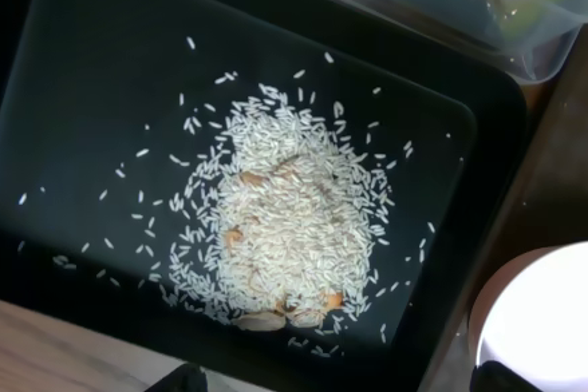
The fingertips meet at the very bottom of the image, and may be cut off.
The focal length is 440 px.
For a straight-on approach to the black tray seen at x=67, y=125, what lateral and vertical repositioning does the gripper need first? Roughly is fine.
Needs 6 inches to the left and 1 inch up to point at the black tray seen at x=67, y=125.
Is the black tray seen at x=67, y=125 still farther away than 3 inches along the line the tool tip is pointing? Answer yes or no.
yes
